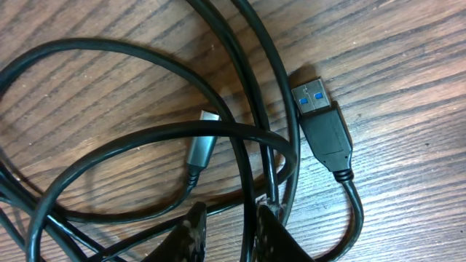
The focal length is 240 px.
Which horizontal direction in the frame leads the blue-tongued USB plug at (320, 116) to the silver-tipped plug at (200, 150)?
left
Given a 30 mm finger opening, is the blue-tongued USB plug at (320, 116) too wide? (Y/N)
N.
